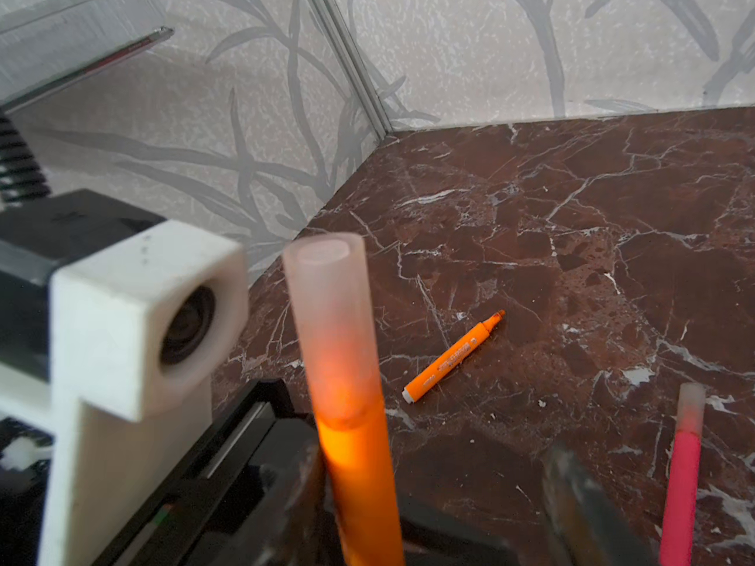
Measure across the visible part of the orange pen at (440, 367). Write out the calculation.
Physical span ≈ 12.3 cm
Edges: (405, 399), (504, 311)
Span in pixels = √((504 − 405)² + (399 − 311)²) = 132 px
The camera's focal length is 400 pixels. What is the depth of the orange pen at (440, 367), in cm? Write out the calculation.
Depth = focal length × physical span / span in pixels = 400 × 12.3 / 132 = 37.3 cm
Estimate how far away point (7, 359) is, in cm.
8.2
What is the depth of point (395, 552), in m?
0.092
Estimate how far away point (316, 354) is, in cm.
7.7
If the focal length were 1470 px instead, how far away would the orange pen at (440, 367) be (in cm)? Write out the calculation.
Depth = focal length × physical span / span in pixels = 1470 × 12.3 / 132 = 137.0 cm
